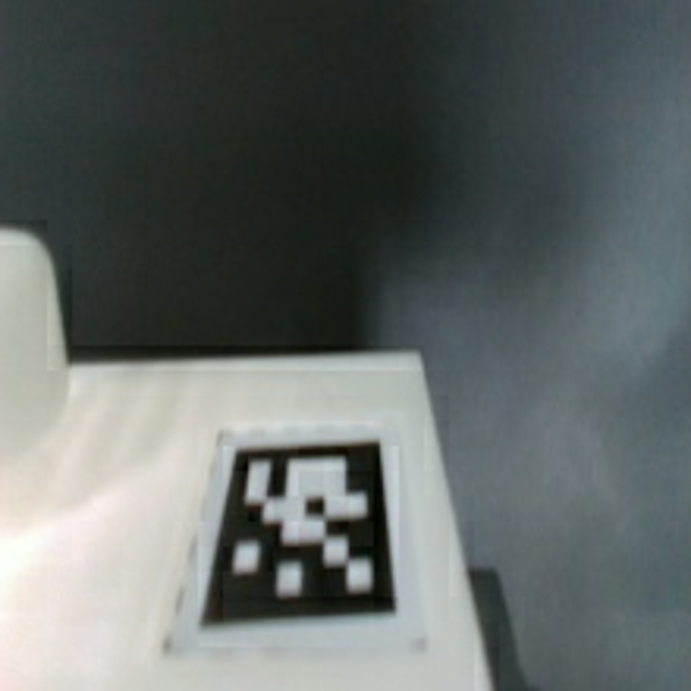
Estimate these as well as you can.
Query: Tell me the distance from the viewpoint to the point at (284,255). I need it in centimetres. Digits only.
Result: 10.1
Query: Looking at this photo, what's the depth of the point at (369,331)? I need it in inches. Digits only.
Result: 4.1
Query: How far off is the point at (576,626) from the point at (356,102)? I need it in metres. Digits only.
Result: 0.087
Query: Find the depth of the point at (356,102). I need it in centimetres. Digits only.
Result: 9.5
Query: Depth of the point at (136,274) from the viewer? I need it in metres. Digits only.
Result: 0.101
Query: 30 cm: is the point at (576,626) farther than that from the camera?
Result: Nope.
